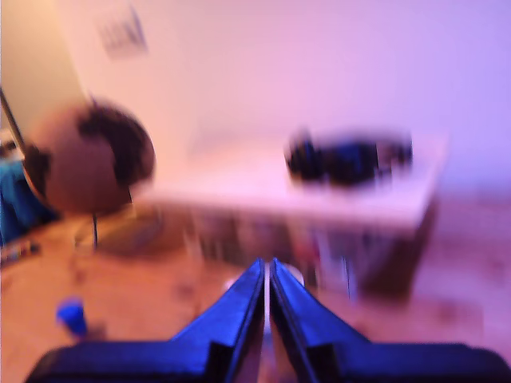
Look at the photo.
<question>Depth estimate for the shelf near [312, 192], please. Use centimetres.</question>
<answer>48.6 centimetres</answer>
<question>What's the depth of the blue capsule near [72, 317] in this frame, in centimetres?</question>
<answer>49.6 centimetres</answer>
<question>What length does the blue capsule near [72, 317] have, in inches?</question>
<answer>1.9 inches</answer>
